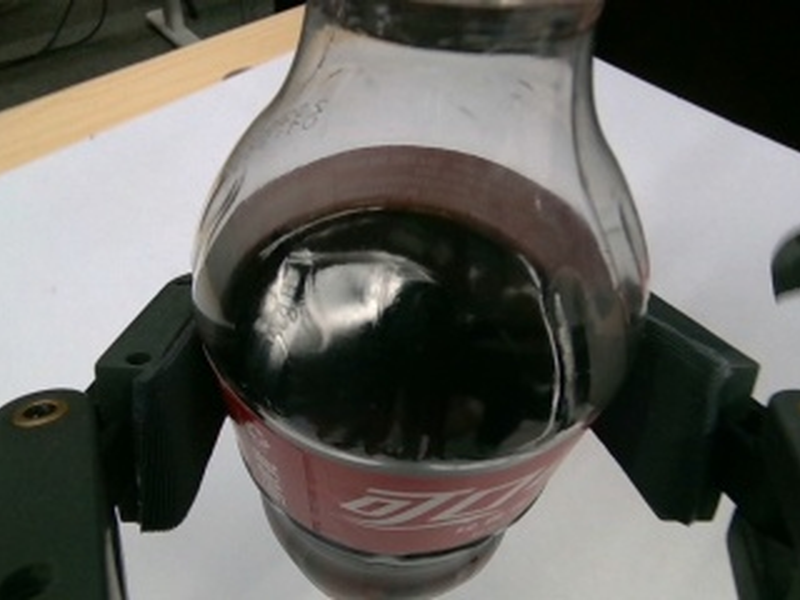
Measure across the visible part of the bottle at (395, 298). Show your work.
Physical size ≈ 6.5 cm
Edges: (196, 298), (643, 298)
Size in pixels = 643 - 196 = 447 px
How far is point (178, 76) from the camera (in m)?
0.457
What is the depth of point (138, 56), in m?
1.542
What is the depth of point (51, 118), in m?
0.411
